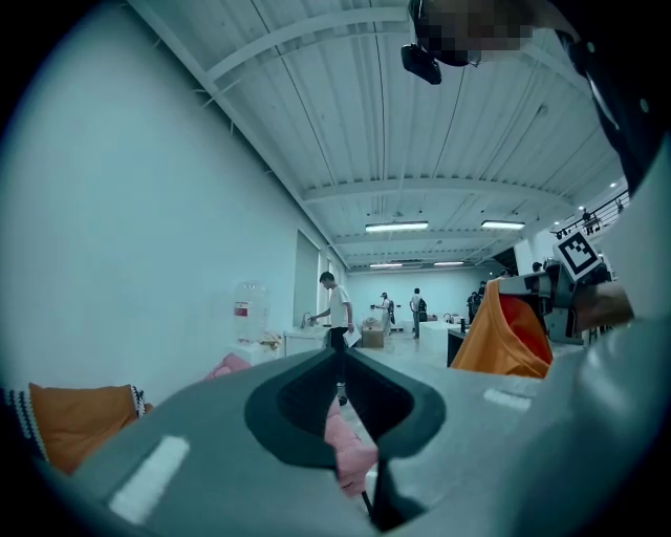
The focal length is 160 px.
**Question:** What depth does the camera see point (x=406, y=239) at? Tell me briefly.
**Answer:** In this image, the depth of point (x=406, y=239) is roughly 12 feet.

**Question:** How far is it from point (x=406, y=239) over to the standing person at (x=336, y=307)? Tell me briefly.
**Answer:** Measured in 3D, the distance from point (x=406, y=239) to the standing person at (x=336, y=307) is 8 feet.

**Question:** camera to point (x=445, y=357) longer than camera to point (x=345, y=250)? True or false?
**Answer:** False

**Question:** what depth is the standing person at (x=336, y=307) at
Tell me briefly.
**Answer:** The standing person at (x=336, y=307) sits 8 feet from the camera.

